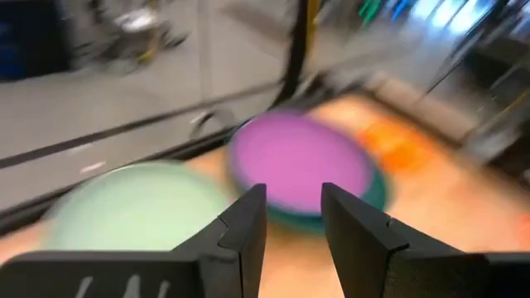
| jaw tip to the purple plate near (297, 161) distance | 12.4 inches |
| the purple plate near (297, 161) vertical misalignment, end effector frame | down by 4.1 inches |
